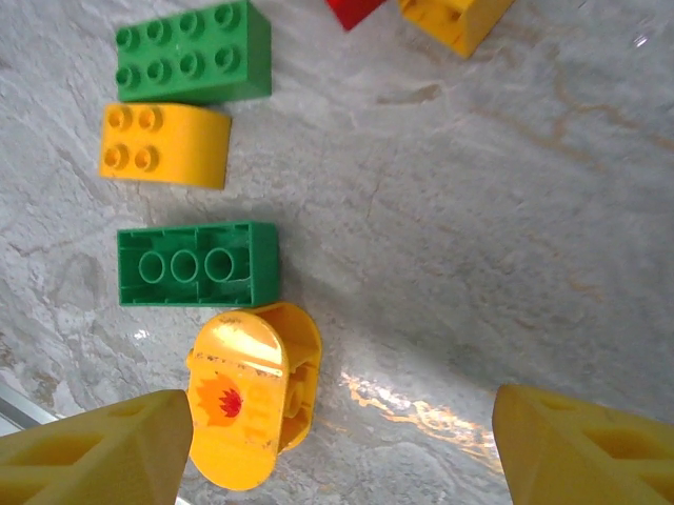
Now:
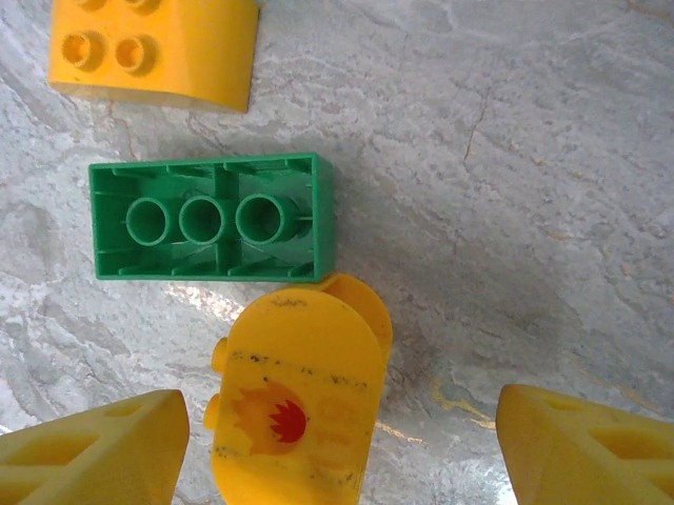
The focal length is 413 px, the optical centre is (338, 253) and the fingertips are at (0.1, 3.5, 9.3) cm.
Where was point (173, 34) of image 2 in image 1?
[169, 145]
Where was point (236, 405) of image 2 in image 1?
[198, 390]
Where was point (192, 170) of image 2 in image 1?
[180, 232]
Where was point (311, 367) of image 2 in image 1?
[244, 364]
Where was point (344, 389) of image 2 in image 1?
[264, 379]
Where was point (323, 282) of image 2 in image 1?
[261, 307]
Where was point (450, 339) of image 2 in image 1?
[362, 351]
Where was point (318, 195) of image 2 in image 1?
[253, 248]
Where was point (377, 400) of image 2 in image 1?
[285, 388]
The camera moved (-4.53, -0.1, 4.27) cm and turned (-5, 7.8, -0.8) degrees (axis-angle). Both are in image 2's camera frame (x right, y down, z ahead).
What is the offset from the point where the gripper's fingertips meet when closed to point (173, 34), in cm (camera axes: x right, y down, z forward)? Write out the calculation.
Match in image 1: (169, 145)
Lens distortion: small
With the camera's turn undone = (169, 145) rotated by (5, -7.8, 0.8) degrees = (95, 93)
Disparity in x = 95 - 173 = -78 px
Pixels from centre = 95 - 338 = -243 px
Depth = (focal length * move right - pixels from centre * move ahead) / disparity = (413 * (-4.53) - (-243) * 4.27) / (-78) = (-1870.89 - (-1037.61)) / (-78) = -833.28 / (-78) = 10.7 cm
Right of the camera = (x - centre x) * depth / focal length = (173 - 338) * 10.7 / 413 = -4.3 cm
Down from the camera = (y - centre y) * depth / focal length = (34 - 253) * 10.7 / 413 = -5.7 cm
From the fingertips = (right, down, depth) - fingertips = (-4.3, -5.7, 10.7) - (0.1, 3.5, 9.3) = (-4.4, -9.2, 1.4) cm
Is that point where the fingertips would close? no
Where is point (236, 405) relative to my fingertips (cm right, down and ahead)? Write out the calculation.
Match in image 1: (198, 390)
Lens distortion: small
With the camera's turn undone = (198, 390) rotated by (5, -7.8, 0.8) degrees = (135, 355)
Disparity in x = 135 - 236 = -101 px
Pixels from centre = 135 - 338 = -203 px
Depth = (focal length * move right - pixels from centre * move ahead) / disparity = (413 * (-4.53) - (-203) * 4.27) / (-101) = (-1870.89 - (-866.81)) / (-101) = -1004.08 / (-101) = 9.9 cm
Right of the camera = (x - centre x) * depth / focal length = (236 - 338) * 9.9 / 413 = -2.4 cm
Down from the camera = (y - centre y) * depth / focal length = (405 - 253) * 9.9 / 413 = 3.6 cm
From the fingertips = (right, down, depth) - fingertips = (-2.4, 3.6, 9.9) - (0.1, 3.5, 9.3) = (-2.5, 0.1, 0.6) cm
Is that point where the fingertips would close? maybe
